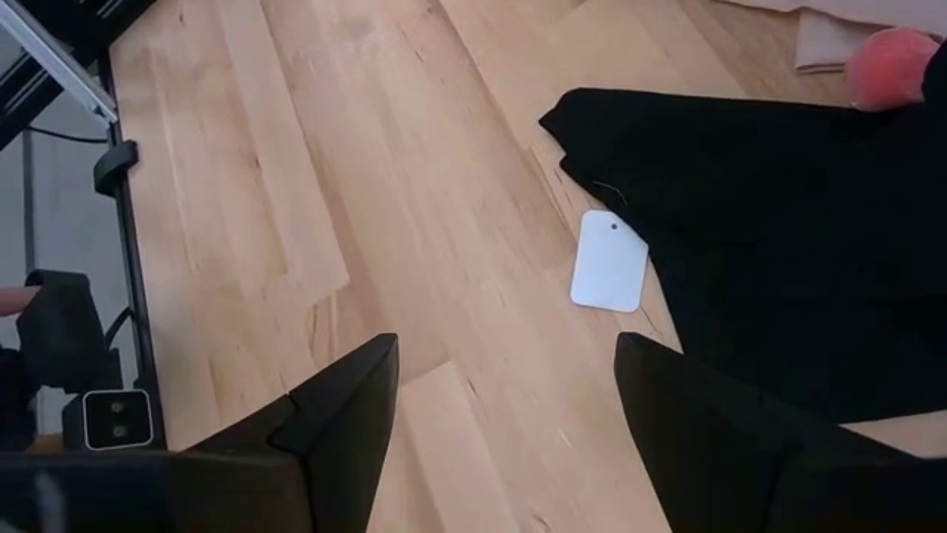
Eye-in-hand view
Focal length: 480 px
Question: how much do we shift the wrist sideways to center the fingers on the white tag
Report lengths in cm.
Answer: 7 centimeters to the right

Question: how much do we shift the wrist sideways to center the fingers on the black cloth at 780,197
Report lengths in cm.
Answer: 14 centimeters to the right

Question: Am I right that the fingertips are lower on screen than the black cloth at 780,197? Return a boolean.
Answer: True

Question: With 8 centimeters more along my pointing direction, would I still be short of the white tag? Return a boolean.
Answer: True

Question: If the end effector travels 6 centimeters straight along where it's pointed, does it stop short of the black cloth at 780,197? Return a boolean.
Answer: True

